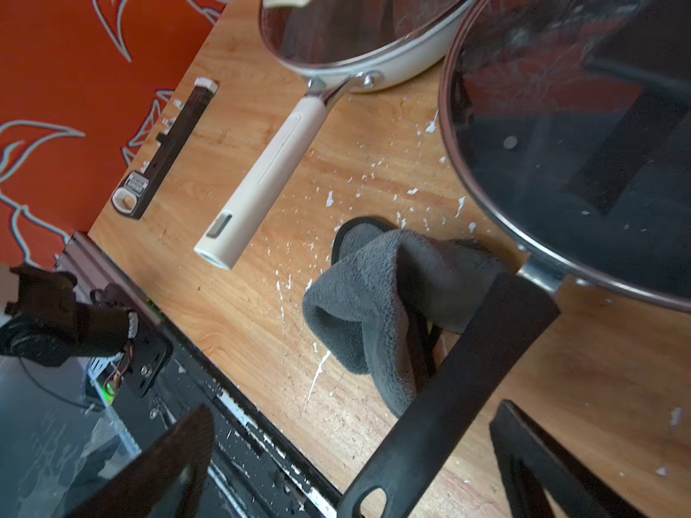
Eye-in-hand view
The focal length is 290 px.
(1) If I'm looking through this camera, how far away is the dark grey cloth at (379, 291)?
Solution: 17.8 cm
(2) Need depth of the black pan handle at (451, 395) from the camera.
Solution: 15.3 cm
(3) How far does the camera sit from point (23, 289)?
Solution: 31.4 cm
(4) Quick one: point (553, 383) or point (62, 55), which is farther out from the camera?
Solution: point (62, 55)
